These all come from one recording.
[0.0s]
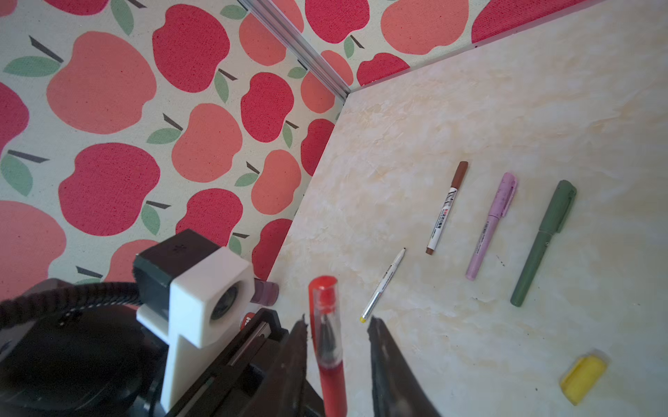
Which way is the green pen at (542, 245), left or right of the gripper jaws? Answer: right
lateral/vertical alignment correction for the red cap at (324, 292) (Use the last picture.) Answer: left: 0.4 cm / up: 2.2 cm
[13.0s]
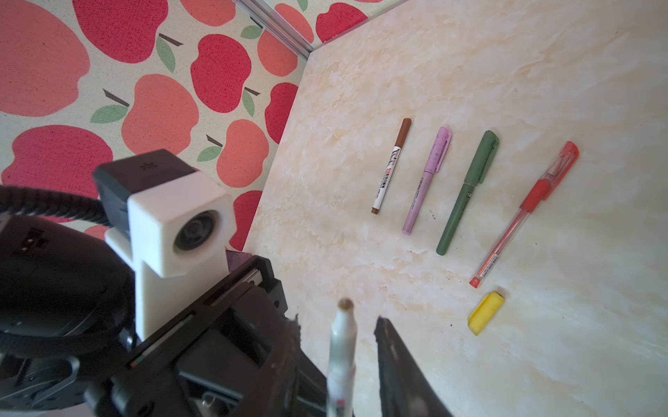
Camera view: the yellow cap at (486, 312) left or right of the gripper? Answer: right
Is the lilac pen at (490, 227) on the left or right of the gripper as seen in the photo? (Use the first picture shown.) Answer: right
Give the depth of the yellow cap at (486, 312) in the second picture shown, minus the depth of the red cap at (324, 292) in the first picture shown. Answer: 13.4 cm
